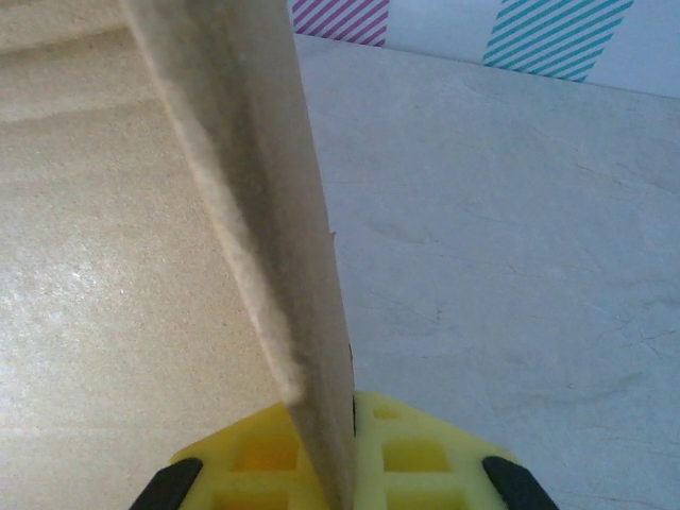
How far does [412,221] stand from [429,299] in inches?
2.34

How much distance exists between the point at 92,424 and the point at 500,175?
0.298 m

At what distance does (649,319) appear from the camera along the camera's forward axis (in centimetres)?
26.6

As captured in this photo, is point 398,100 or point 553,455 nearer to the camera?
point 553,455

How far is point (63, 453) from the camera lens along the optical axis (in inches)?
5.22

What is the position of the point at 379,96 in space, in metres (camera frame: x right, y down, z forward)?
(0.038, -0.136, 0.353)

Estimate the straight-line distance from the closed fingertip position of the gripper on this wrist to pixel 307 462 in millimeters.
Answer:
32

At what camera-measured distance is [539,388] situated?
0.817ft

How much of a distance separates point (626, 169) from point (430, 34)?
19.3cm

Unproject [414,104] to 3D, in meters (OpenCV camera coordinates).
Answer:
(0.067, -0.127, 0.348)

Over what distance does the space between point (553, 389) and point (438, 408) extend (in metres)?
0.071

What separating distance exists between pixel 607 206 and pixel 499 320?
0.126 meters

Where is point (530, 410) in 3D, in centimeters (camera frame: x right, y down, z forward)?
(11.5, 9.1, 24.4)

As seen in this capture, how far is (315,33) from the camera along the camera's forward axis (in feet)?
1.275

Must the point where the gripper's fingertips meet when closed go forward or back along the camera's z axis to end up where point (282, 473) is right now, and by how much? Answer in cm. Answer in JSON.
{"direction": "back", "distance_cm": 3.2}

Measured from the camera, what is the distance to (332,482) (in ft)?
0.184

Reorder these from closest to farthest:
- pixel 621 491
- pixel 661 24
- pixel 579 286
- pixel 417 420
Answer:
1. pixel 417 420
2. pixel 621 491
3. pixel 579 286
4. pixel 661 24

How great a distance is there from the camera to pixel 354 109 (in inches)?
13.67

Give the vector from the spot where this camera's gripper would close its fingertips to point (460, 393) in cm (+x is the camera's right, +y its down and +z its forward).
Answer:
(7.4, 4.7, 15.6)

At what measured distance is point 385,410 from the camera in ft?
0.264

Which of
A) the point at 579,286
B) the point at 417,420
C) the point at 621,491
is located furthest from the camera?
the point at 579,286

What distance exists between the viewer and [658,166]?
317mm

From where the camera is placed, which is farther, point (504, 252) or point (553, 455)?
point (504, 252)

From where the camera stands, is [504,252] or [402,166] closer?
[504,252]

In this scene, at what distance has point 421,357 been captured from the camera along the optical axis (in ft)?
0.847

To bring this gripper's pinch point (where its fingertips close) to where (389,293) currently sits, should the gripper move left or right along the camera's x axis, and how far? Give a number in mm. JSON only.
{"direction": "right", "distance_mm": 34}
